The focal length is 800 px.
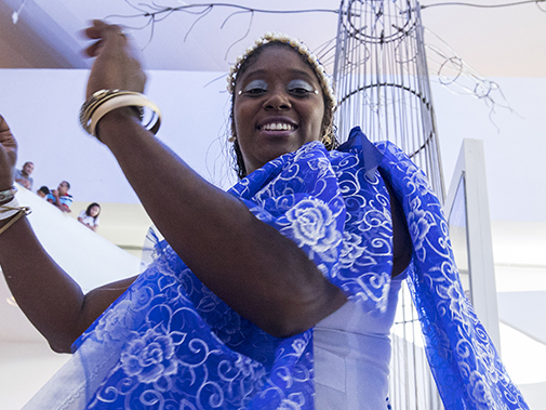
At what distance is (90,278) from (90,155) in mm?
1536

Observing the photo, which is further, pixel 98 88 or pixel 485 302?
pixel 485 302

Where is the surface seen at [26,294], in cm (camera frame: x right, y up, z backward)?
(-27, -10, -89)

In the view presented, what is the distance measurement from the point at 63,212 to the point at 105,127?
5804 mm

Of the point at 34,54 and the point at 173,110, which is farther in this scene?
the point at 34,54

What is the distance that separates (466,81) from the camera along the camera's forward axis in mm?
7115

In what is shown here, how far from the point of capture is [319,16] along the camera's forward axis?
292 inches

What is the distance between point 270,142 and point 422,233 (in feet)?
0.85

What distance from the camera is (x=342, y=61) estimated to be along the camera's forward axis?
1.79 metres

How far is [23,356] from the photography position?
6970 millimetres

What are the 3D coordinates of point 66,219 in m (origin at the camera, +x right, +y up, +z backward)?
(-1.57, -0.11, -6.10)

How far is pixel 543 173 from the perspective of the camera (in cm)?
657

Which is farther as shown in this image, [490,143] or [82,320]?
[490,143]

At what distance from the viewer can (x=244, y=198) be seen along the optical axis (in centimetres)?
75

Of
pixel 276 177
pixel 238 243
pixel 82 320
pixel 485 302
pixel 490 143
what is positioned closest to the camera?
pixel 238 243

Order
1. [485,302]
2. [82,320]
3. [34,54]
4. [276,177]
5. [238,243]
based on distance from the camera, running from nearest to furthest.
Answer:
[238,243] → [276,177] → [82,320] → [485,302] → [34,54]

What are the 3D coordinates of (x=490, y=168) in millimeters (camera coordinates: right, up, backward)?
(1792, 298, -6667)

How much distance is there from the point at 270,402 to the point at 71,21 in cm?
786

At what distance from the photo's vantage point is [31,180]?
6.99m

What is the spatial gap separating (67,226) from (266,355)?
5602 mm

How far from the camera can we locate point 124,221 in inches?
312

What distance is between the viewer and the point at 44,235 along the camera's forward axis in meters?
5.67

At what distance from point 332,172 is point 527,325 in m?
5.95
